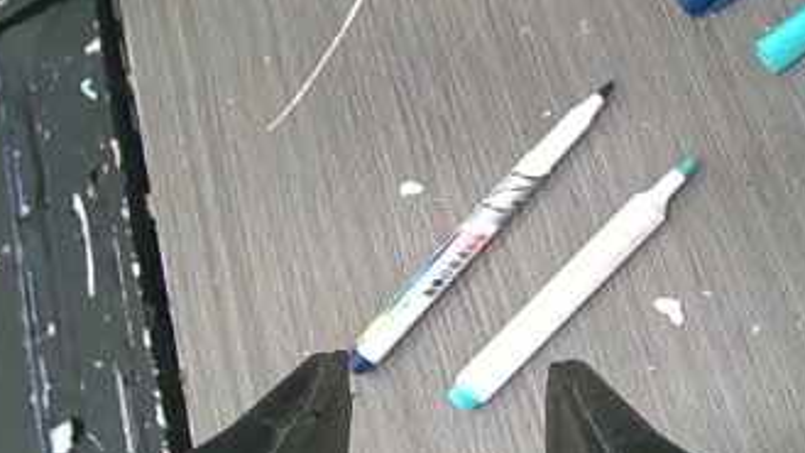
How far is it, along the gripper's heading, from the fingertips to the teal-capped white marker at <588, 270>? 11.8 cm.
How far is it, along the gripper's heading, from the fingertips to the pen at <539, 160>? 15.6 cm.
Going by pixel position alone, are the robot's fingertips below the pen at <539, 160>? Yes.
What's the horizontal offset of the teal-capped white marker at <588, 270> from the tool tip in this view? Right: 4.4 cm.
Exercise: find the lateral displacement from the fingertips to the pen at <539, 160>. Right: 3.0 cm.
